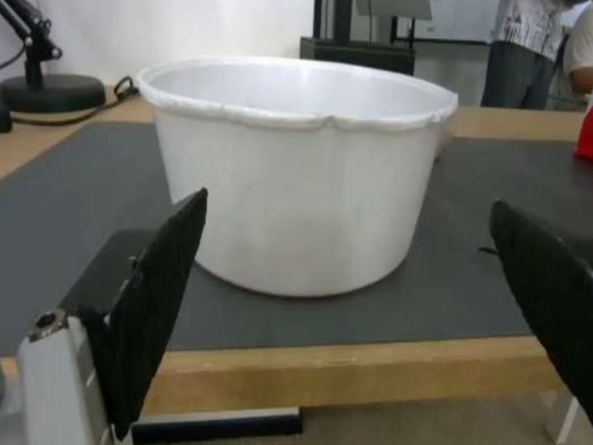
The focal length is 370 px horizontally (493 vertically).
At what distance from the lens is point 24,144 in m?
0.458

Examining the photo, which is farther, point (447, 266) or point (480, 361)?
point (447, 266)

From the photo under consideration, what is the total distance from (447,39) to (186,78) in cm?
295.1

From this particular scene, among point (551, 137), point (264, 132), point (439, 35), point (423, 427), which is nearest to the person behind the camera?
point (264, 132)

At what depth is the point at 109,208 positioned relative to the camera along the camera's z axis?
12.88 inches

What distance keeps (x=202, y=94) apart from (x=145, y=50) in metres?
0.529

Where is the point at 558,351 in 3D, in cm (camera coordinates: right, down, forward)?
(6.9, 2.6, 9.4)

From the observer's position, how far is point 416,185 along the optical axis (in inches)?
9.22

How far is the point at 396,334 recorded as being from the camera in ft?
0.724

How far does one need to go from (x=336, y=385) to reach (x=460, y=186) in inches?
10.53

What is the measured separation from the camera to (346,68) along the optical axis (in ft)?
1.233

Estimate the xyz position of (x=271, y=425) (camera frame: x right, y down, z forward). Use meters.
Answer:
(-0.074, 0.467, 1.151)

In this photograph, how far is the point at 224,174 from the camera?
0.689 ft

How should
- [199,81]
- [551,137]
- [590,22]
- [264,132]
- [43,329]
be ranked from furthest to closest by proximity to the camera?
[590,22], [551,137], [199,81], [264,132], [43,329]

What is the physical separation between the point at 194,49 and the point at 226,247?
2.092 ft

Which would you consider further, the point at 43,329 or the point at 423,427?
the point at 423,427

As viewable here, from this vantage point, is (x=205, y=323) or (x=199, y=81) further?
(x=199, y=81)

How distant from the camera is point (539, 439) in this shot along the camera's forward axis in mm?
1145

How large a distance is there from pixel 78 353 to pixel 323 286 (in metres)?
0.172

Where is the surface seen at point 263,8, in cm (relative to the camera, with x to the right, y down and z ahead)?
(-6.8, -33.2, 76.2)

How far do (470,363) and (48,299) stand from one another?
0.253 meters

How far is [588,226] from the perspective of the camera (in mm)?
333

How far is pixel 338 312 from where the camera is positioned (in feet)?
0.770
